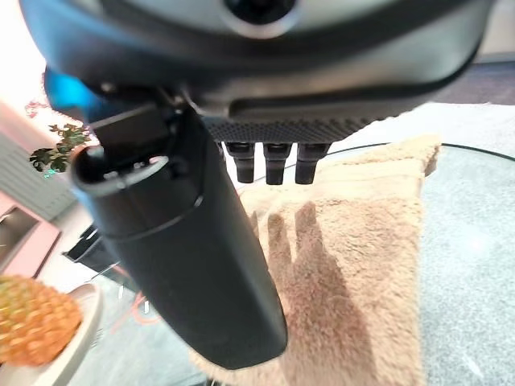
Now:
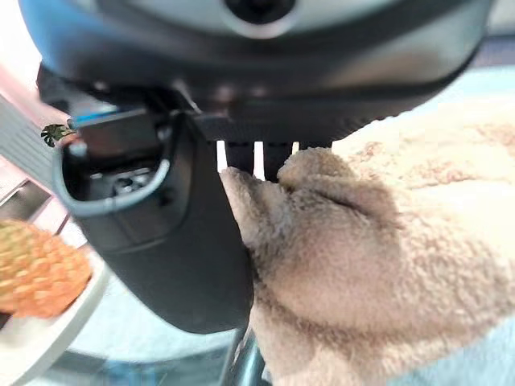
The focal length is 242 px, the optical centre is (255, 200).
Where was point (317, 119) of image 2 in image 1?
on the gripper
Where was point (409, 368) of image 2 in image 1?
out of view
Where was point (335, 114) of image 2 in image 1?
on the gripper
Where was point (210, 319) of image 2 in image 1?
on the gripper
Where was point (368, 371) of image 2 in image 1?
out of view
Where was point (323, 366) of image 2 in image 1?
out of view
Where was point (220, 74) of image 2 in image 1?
on the gripper
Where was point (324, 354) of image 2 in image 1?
out of view
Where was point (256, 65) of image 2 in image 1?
on the gripper
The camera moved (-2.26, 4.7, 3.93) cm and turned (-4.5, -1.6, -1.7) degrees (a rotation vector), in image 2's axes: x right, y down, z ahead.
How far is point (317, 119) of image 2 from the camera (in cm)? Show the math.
Match in image 1: it moves with the camera, so can't triangulate
Depth ≈ 6.4 cm
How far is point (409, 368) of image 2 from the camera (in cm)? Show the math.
Match in image 1: out of view, so can't triangulate
Depth ≈ 7.7 cm
